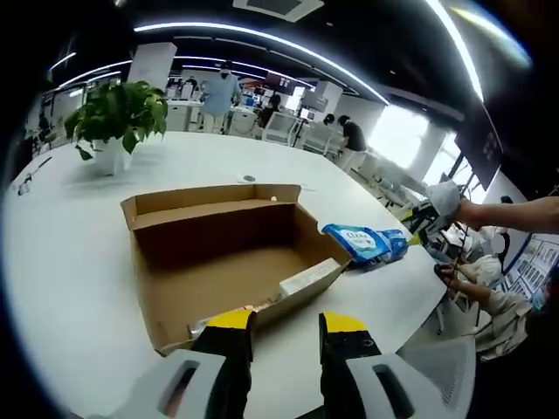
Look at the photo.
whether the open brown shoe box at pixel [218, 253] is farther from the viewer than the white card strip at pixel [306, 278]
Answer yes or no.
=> Yes
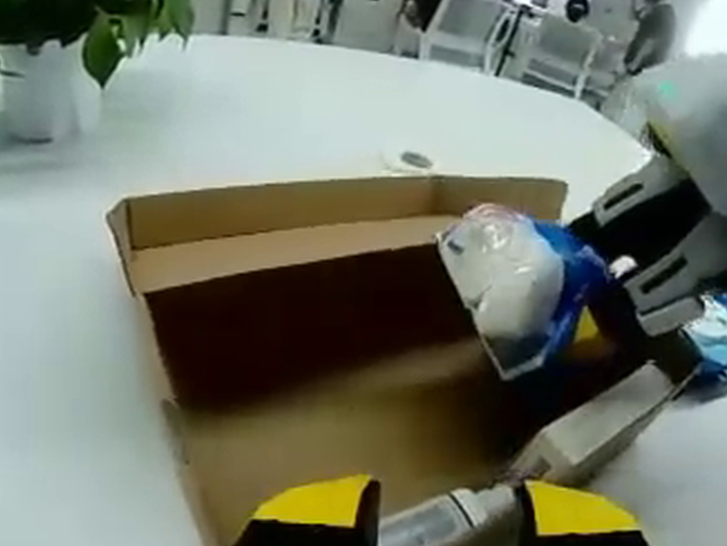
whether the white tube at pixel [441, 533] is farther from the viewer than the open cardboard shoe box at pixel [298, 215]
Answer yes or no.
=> No
